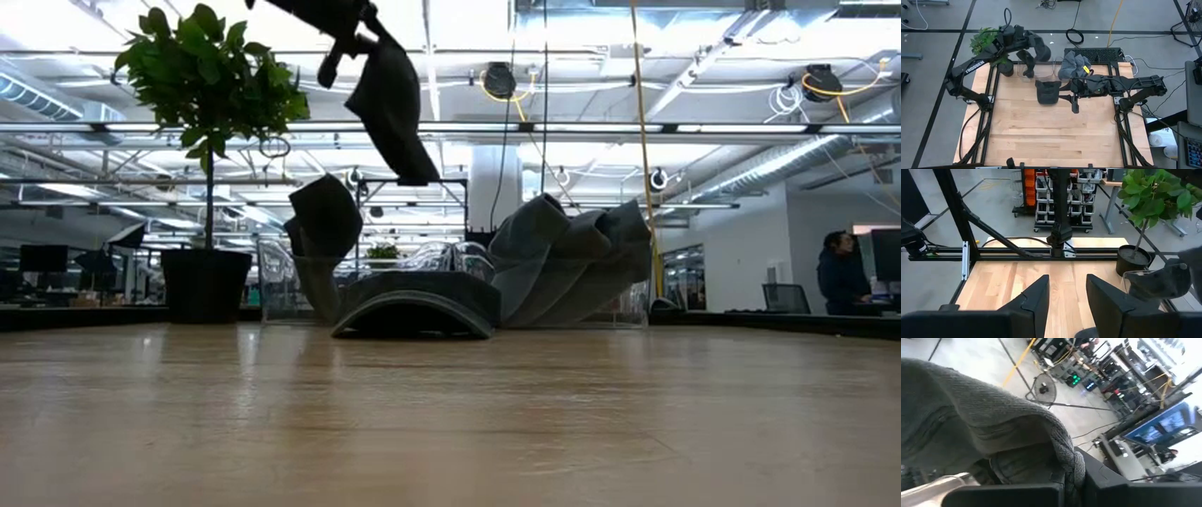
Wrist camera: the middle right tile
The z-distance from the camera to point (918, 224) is 9 feet.
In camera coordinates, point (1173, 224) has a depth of 9 feet.
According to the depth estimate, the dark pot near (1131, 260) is 2 feet from the camera.
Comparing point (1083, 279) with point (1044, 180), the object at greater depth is point (1044, 180).
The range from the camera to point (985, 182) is 14 feet.
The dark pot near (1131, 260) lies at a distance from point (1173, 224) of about 10 feet.
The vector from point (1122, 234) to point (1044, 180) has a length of 5 feet.
